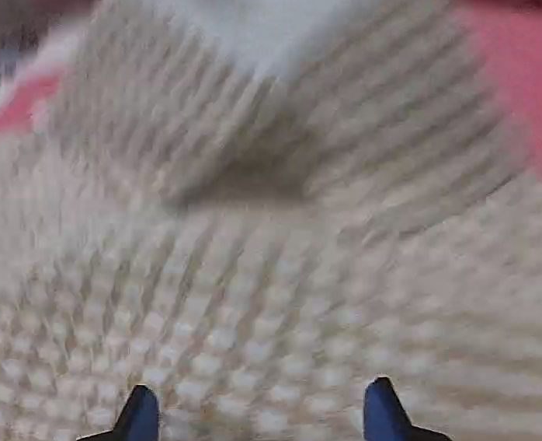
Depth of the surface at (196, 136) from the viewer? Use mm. Approximately 217 millimetres
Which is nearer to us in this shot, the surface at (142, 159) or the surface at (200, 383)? The surface at (200, 383)
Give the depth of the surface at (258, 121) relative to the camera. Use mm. Approximately 208 millimetres
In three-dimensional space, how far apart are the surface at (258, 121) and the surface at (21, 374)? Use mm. Approximately 146 millimetres
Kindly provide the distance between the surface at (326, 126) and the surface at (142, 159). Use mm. Approximately 91 millimetres
